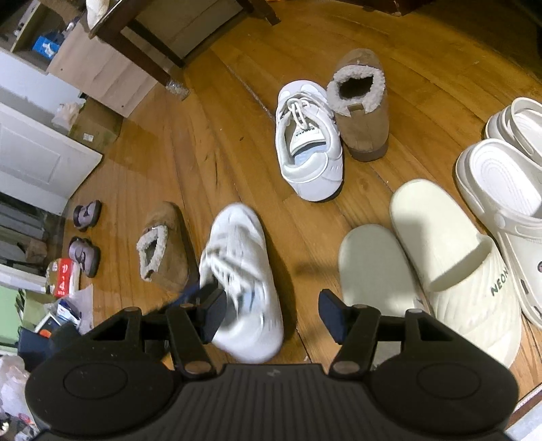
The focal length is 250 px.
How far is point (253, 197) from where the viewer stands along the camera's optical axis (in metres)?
0.437

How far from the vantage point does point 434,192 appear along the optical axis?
25.0cm

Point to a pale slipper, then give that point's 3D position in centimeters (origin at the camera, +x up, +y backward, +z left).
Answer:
(373, 268), at (-3.7, -27.2, -11.5)

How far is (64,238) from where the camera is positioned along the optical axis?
48.23 inches

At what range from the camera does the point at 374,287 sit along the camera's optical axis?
264 millimetres

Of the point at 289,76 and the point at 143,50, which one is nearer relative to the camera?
the point at 289,76

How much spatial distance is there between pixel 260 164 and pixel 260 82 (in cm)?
25.8

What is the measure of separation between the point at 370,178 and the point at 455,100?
8.16 inches

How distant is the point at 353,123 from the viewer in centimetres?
28.9

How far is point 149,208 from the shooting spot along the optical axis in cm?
63.0

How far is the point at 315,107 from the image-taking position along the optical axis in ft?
1.028

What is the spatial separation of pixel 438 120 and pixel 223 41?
2.955ft

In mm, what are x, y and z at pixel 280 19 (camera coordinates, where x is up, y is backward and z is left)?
(730, -620, -24)

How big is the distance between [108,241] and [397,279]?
866 millimetres

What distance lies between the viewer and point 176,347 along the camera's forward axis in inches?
2.53

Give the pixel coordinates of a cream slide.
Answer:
(454, 258)

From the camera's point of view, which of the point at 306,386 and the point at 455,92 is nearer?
the point at 306,386

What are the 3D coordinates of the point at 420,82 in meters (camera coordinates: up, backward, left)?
(0.262, -0.318, -0.252)

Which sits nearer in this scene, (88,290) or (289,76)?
(289,76)
